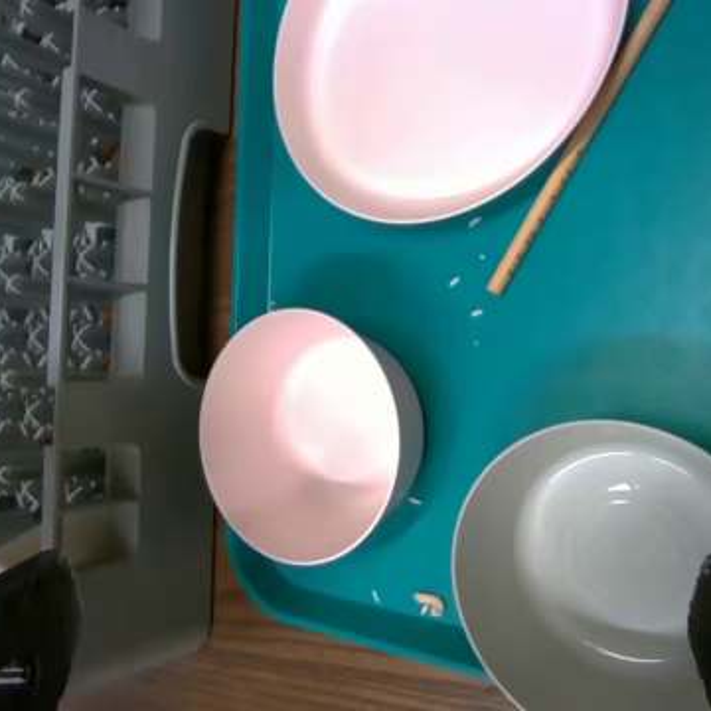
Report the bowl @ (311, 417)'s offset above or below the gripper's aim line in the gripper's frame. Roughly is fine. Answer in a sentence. Go 11cm down.
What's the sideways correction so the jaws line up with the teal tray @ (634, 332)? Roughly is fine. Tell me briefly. Around 10cm to the right.
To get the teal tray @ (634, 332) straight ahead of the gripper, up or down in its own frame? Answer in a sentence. Shift down.
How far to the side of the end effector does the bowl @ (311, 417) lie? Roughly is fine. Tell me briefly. About 4cm to the left, I think.
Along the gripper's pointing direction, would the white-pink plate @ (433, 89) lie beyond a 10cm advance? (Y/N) Y
